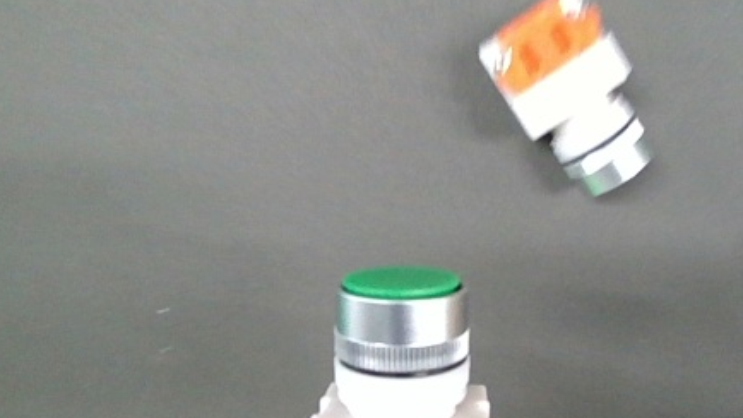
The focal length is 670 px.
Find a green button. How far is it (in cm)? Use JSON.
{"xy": [396, 281], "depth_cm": 13.3}
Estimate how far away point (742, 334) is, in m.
0.26
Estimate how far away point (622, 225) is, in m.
0.25
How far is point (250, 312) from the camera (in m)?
0.27
